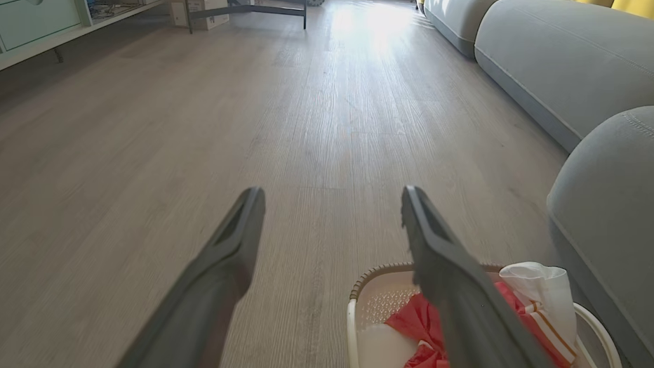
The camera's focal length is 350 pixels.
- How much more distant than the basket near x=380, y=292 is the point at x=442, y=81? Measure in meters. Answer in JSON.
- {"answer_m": 1.056}
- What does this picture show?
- A two-fingered gripper is held over a wood-look floor, with a light-coloured basket holding red and white items in front and grey upholstered seating along the right.
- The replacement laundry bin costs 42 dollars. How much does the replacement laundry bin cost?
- It costs 42 dollars.
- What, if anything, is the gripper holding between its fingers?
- The gripper isn't holding anything between its fingers.
